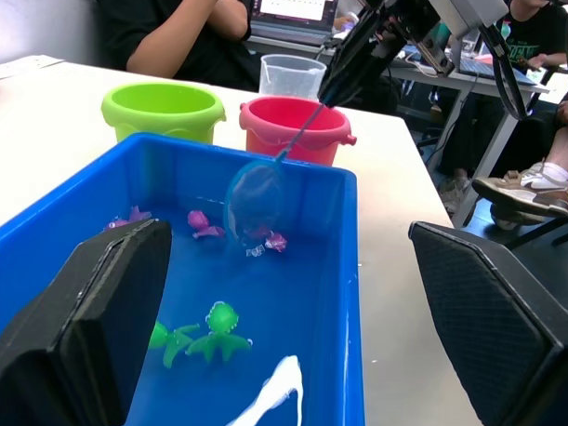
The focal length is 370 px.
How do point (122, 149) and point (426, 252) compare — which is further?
point (122, 149)

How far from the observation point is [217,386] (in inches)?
7.74

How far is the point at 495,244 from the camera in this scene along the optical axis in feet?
0.250

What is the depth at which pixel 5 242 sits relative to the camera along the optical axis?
7.44 inches

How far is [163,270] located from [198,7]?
0.902m

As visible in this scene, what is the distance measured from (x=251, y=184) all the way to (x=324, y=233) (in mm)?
77

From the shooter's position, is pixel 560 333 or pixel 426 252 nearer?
pixel 560 333

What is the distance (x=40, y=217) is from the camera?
0.209m

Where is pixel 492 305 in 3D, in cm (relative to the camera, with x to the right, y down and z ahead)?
(3.8, 1.7, 6.7)

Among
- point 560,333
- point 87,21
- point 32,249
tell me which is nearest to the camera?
point 560,333

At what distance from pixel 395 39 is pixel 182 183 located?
0.679 ft

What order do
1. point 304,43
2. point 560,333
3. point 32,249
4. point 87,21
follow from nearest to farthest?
point 560,333 < point 32,249 < point 87,21 < point 304,43

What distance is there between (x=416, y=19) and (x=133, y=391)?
26.8 cm

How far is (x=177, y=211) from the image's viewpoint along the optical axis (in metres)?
0.334

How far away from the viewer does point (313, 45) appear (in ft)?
3.684

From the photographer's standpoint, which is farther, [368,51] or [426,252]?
[368,51]

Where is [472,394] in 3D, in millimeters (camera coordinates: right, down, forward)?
(38, 37, 73)

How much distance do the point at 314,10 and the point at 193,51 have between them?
516 millimetres

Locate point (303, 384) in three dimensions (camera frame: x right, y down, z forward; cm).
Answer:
(1.0, 9.5, 20.3)

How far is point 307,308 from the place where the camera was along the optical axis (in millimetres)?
258

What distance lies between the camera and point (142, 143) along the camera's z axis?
0.308m

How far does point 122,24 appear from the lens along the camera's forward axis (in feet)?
2.821
